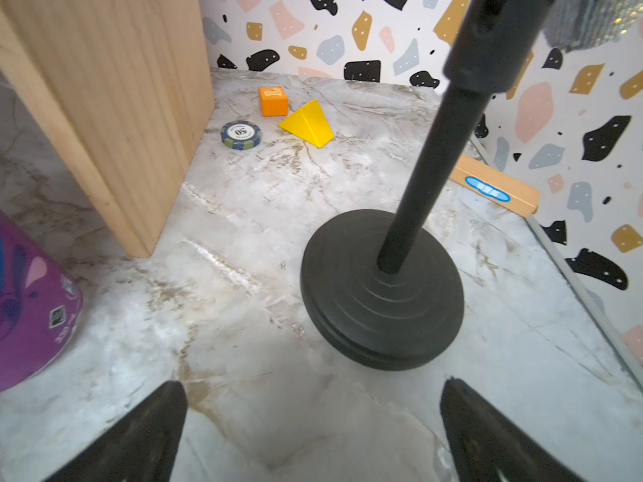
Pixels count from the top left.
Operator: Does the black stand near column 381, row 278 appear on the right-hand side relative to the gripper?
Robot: Yes
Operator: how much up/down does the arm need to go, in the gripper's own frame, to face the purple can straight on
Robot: Up 1.8 cm
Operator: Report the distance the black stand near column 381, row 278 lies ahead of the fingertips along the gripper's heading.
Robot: 8.1 cm
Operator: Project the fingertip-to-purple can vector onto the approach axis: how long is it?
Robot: 2.6 cm
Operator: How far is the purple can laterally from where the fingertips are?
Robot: Left 12.7 cm
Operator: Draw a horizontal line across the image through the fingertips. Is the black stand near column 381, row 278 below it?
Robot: No
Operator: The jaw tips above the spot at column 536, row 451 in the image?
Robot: Yes
